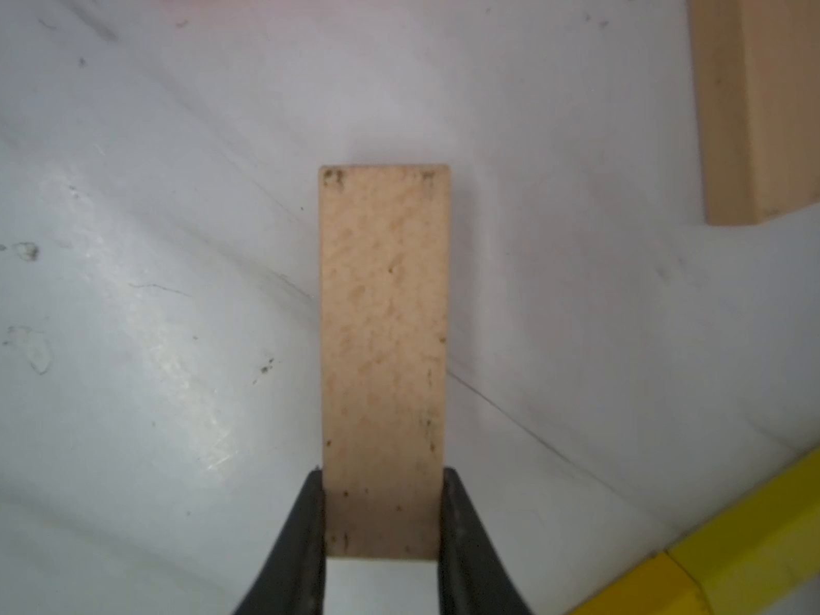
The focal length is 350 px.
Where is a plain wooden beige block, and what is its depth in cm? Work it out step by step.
Pixel: (381, 205)
Edge pixels: (384, 166), (384, 557)
Span in pixels = 557 − 166 = 391 px
Physical span ≈ 8.5 cm
Distance from the camera = focal length × physical span ÷ span in pixels = 350 × 8.5 ÷ 391 = 7.6 cm
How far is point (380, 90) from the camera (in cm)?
9.6
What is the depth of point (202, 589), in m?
0.114
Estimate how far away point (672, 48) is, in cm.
10.8
